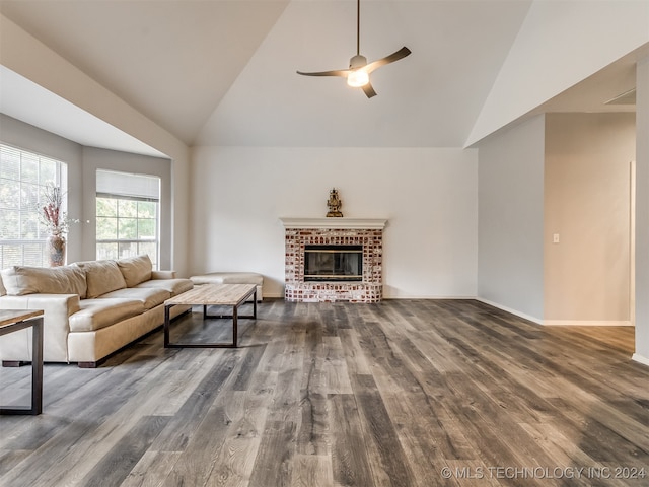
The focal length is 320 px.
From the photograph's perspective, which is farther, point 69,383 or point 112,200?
point 112,200

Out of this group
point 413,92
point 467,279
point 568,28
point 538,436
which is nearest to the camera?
point 538,436

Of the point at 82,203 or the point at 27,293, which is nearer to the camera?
the point at 27,293

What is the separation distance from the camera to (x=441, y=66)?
469cm

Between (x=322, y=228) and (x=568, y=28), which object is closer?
(x=568, y=28)

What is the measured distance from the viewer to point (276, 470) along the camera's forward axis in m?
1.54

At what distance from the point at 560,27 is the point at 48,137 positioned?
6.38 metres

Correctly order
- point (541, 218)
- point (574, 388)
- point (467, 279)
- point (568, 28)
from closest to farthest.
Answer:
point (574, 388) → point (568, 28) → point (541, 218) → point (467, 279)

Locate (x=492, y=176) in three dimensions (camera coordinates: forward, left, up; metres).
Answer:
(5.53, -2.90, 1.17)

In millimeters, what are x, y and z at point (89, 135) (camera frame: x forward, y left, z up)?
(4277, 3138, 1444)

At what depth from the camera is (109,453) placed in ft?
5.41

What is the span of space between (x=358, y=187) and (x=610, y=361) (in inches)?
170

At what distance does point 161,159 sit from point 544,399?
602 centimetres

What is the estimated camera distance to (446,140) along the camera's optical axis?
590 centimetres

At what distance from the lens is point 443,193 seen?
6.09m

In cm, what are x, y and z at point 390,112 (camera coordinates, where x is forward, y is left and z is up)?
(536, -111, 220)

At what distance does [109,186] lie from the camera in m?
5.11

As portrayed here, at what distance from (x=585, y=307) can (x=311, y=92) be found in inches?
195

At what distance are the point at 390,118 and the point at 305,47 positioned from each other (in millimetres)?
1836

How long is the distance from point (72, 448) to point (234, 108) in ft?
16.1

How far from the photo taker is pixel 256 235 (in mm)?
6098

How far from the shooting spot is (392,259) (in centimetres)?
609

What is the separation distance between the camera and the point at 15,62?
2586 millimetres
